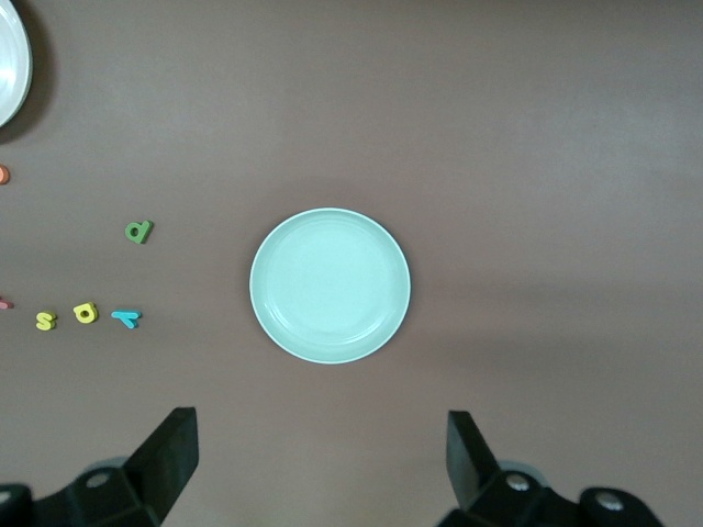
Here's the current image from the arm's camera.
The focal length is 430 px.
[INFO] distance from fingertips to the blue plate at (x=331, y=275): 38 cm
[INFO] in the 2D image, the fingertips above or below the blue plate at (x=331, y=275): below
